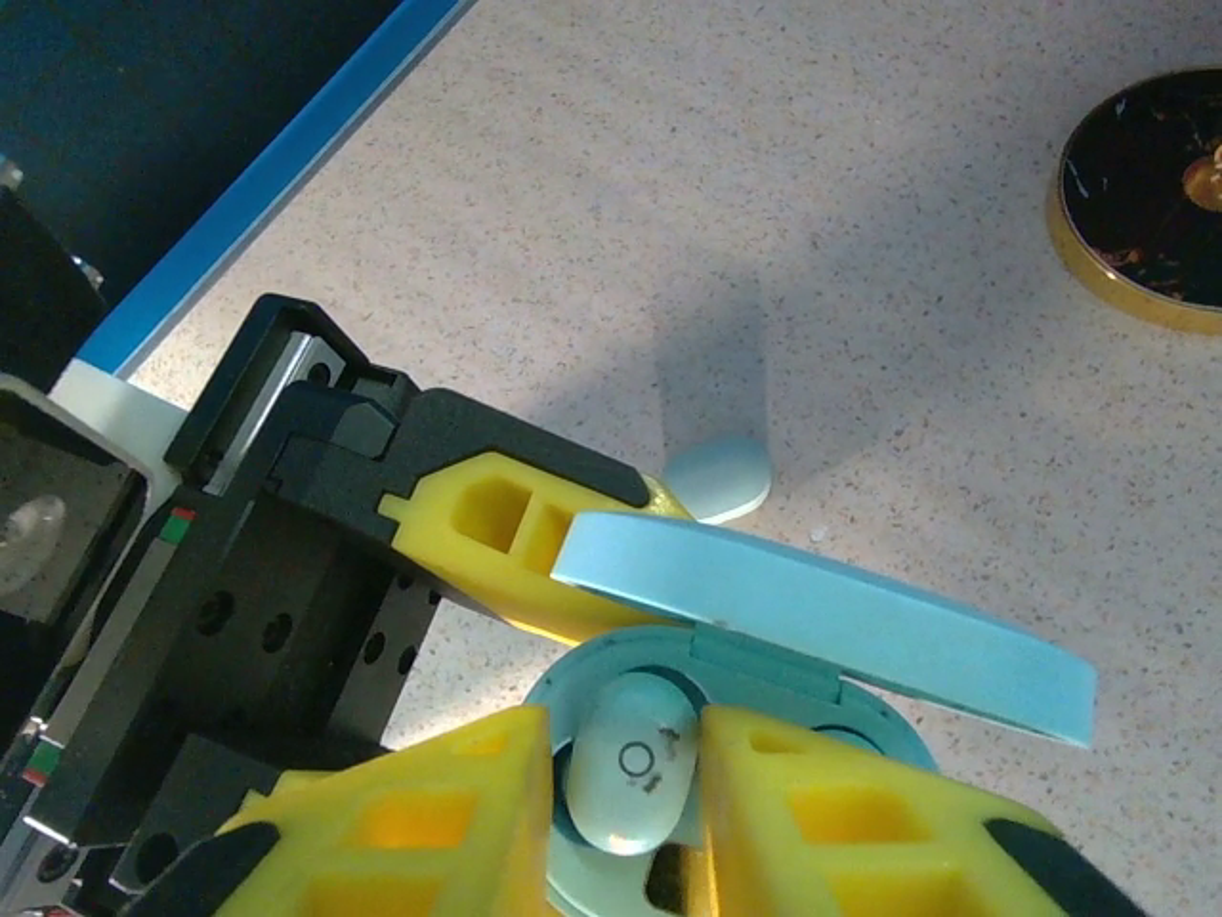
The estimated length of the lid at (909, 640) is 5.6 centimeters.
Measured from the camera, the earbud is 8.7 centimeters away.
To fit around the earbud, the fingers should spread 1.5 centimeters.
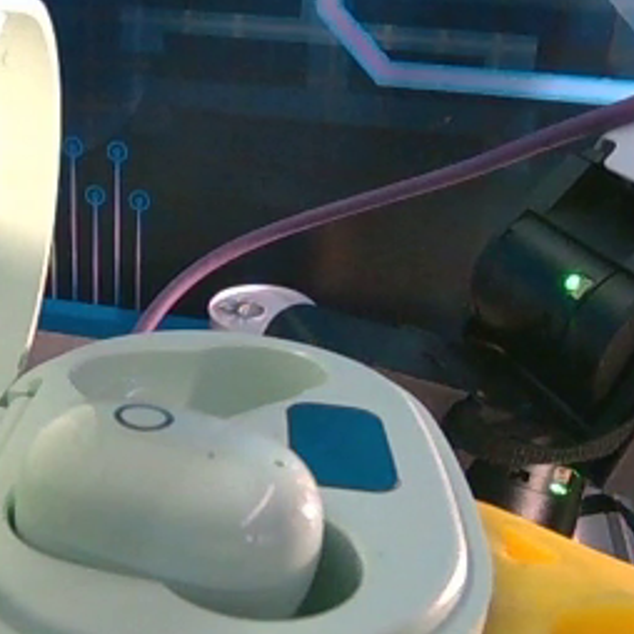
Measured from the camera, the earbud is 6.9 centimeters away.
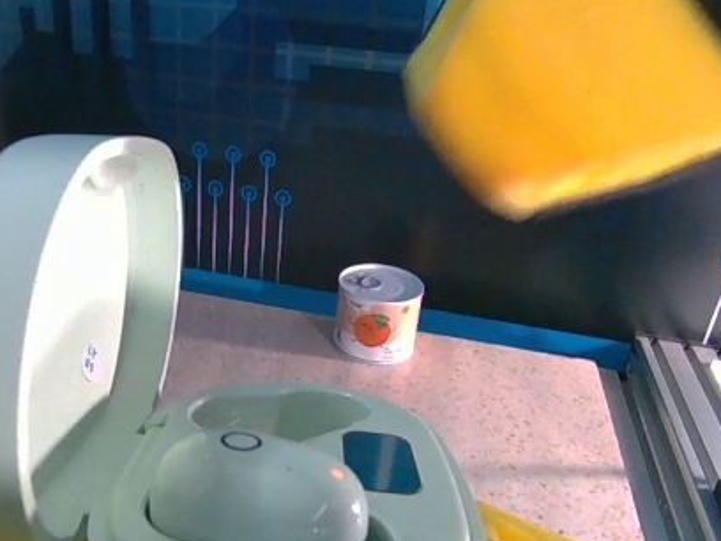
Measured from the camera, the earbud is 6.4 centimeters away.
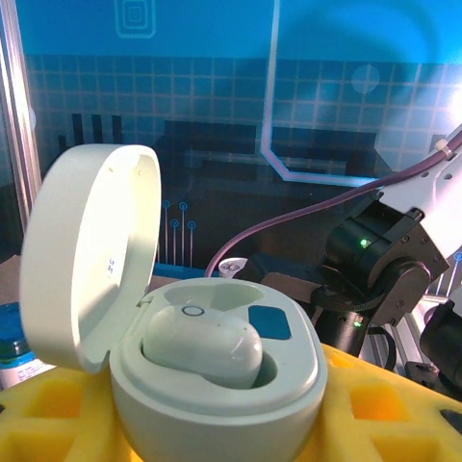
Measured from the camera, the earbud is 6.2 centimeters away.
